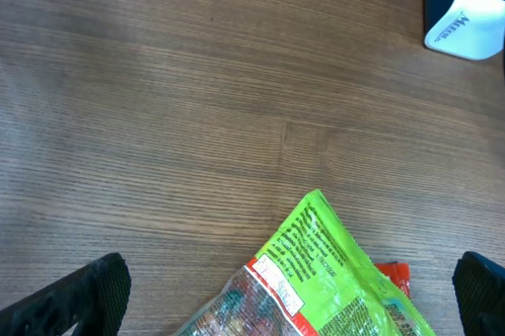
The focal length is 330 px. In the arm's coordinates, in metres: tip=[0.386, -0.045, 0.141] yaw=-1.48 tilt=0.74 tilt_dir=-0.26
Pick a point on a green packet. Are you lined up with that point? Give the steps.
Green packet: pixel (309, 289)
Spot straight below the gripper: (229, 248)
Offset right in the image ≈ 0.054 m
Offset up in the image ≈ -0.028 m
Image right, in the arm's axes = (cos(yaw), sin(yaw)) = (cos(-1.48), sin(-1.48)) = (0.091, -0.996)
Image up, in the arm's axes = (-sin(yaw), cos(yaw)) = (0.996, 0.091)
Move = offset right · image right + offset up · image up = 0.054 · (0.091, -0.996) + (-0.028) · (0.996, 0.091) = (-0.023, -0.056) m
Goal = tip + move = (0.386, -0.045) + (-0.023, -0.056) = (0.363, -0.101) m
Distance to move = √((-0.023)² + (-0.056)²) = 0.061 m
Lined up (within 0.02 m)? 0.061 ≥ 0.02, so no
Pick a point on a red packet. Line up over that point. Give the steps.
Red packet: pixel (402, 268)
Spot straight below the gripper: (229, 248)
Offset right in the image ≈ 0.143 m
Offset up in the image ≈ -0.018 m
Image right, in the arm's axes = (cos(yaw), sin(yaw)) = (cos(-1.48), sin(-1.48)) = (0.091, -0.996)
Image up, in the arm's axes = (-sin(yaw), cos(yaw)) = (0.996, 0.091)
Move = offset right · image right + offset up · image up = 0.143 · (0.091, -0.996) + (-0.018) · (0.996, 0.091) = (-0.005, -0.144) m
Goal = tip + move = (0.386, -0.045) + (-0.005, -0.144) = (0.381, -0.189) m
Distance to move = √((-0.005)² + (-0.144)²) = 0.144 m
Already lined up (within 0.02 m)? 0.144 ≥ 0.02, so no
